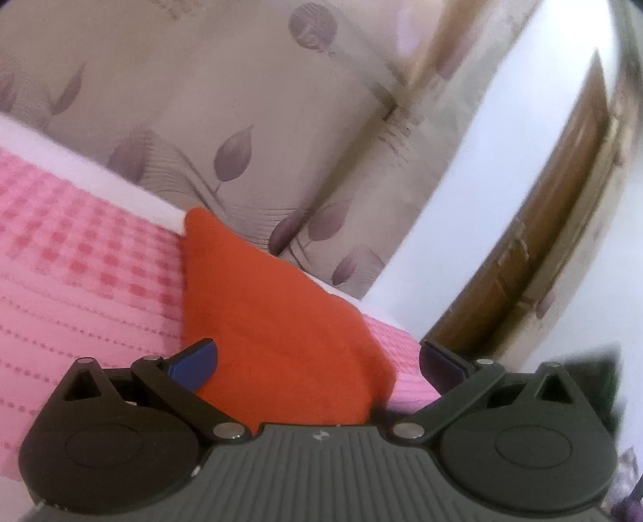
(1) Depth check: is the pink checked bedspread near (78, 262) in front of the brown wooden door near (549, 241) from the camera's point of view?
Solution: Yes.
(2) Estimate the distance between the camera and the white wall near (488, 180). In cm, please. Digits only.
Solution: 72.1
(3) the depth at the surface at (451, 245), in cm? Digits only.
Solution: 77.3
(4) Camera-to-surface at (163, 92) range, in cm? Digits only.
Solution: 32.0
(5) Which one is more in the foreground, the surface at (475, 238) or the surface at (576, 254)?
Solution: surface at (475, 238)
